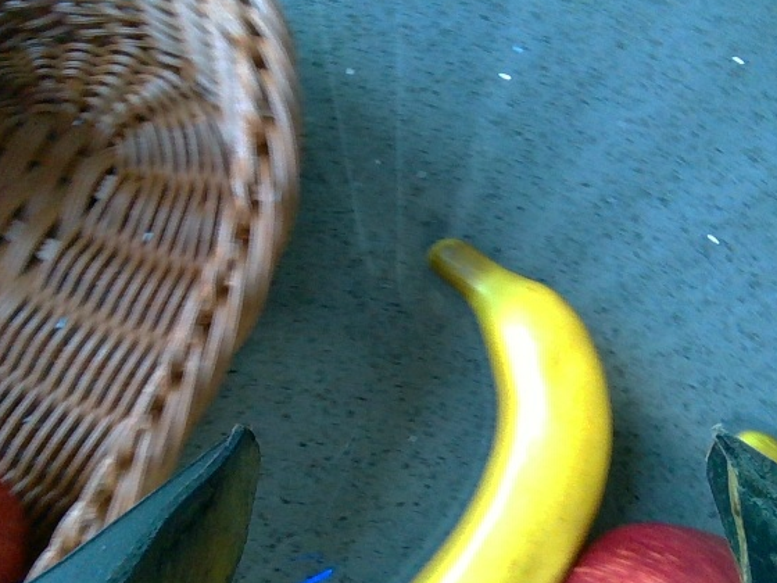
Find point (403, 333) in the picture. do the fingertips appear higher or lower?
lower
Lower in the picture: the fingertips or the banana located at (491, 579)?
the banana located at (491, 579)
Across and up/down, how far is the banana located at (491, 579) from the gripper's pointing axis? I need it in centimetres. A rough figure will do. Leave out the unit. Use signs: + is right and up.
[1, -9]
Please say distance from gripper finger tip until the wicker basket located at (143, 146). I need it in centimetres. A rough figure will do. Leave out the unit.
20
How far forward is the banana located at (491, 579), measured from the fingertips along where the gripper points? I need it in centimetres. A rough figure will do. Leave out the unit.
3
